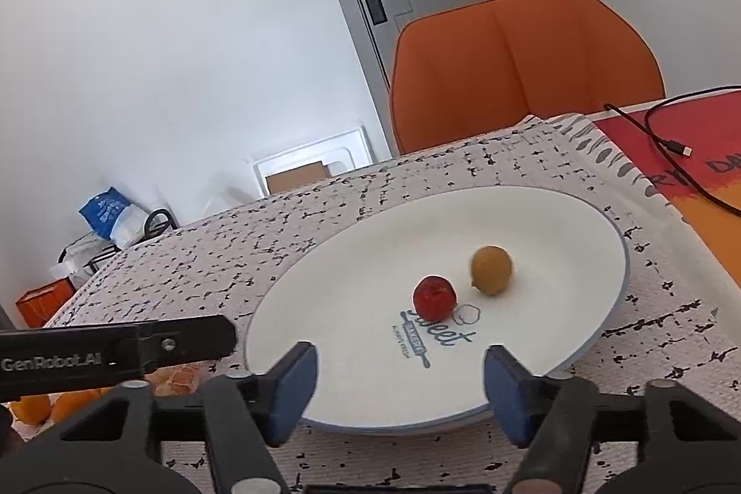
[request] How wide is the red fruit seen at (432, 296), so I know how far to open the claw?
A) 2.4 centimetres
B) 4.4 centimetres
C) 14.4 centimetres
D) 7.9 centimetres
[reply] A
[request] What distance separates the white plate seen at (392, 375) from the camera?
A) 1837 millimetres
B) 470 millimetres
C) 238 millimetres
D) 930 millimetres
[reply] C
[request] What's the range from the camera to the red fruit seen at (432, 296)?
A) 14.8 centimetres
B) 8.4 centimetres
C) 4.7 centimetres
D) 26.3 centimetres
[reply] D
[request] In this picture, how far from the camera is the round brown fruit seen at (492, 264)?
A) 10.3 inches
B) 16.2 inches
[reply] A
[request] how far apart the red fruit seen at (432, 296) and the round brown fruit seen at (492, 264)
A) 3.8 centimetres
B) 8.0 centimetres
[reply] A
